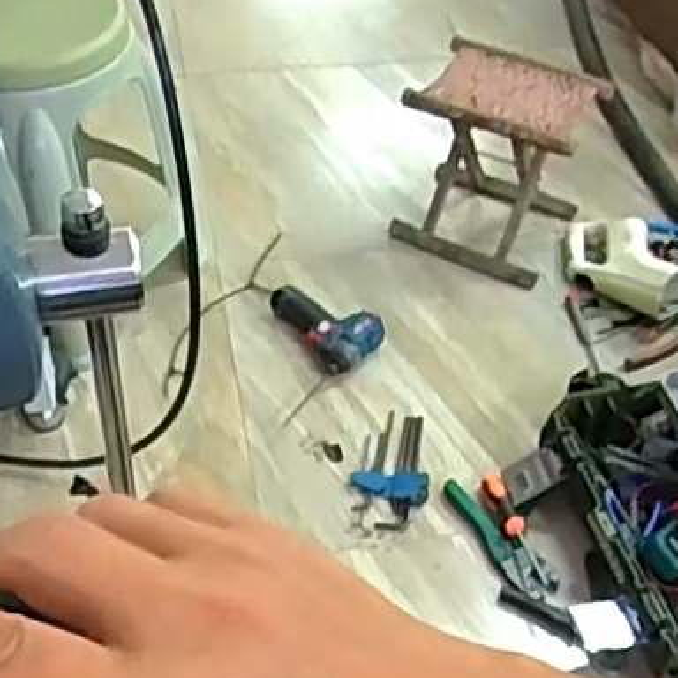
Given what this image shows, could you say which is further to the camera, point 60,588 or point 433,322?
point 433,322

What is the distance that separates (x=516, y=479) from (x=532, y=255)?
1.919 ft

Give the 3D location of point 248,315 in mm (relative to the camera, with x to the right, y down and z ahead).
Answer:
(-158, -41, 1853)

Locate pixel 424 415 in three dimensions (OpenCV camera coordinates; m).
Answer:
(0.134, 0.121, 1.677)

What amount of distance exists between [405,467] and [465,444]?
4.28 inches

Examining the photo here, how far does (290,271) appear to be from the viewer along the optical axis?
6.389 ft

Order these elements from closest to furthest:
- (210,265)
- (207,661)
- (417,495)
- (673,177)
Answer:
(207,661)
(417,495)
(210,265)
(673,177)

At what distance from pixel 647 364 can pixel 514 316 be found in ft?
0.780

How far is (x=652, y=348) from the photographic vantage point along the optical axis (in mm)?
1814

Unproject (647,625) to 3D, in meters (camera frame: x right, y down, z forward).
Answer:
(0.379, 0.353, 1.303)

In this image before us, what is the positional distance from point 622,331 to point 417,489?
52.4cm

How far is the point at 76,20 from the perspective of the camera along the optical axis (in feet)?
5.363

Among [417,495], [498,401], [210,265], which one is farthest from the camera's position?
[210,265]

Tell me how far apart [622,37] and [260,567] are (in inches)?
105.44

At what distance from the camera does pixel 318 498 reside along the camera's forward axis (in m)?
1.536

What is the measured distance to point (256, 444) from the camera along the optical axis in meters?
1.611

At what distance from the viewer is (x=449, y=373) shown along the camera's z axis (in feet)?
5.756

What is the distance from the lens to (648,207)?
2.136 metres

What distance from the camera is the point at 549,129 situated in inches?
70.27

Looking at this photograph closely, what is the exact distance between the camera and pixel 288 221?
207.4 centimetres

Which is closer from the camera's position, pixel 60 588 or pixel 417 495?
pixel 60 588

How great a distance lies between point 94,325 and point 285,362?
4.368ft

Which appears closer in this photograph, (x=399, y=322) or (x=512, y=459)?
(x=512, y=459)
